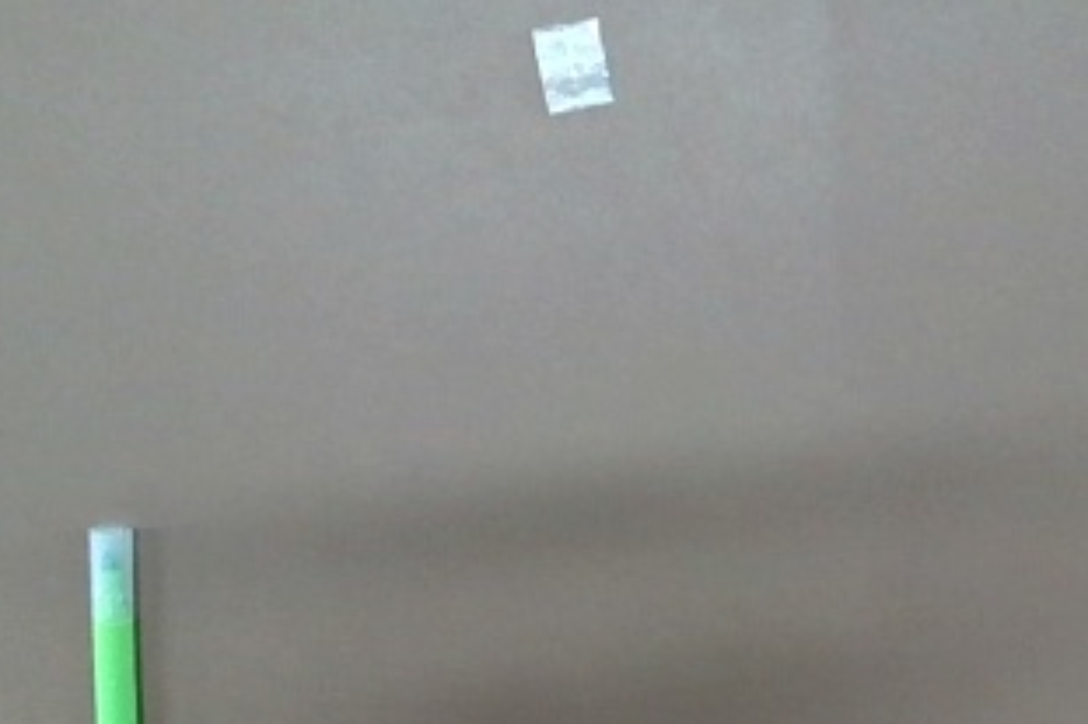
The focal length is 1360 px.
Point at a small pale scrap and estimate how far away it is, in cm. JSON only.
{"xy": [568, 64], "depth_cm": 48.2}
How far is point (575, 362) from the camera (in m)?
0.504
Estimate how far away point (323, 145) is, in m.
0.487
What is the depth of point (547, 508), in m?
0.514
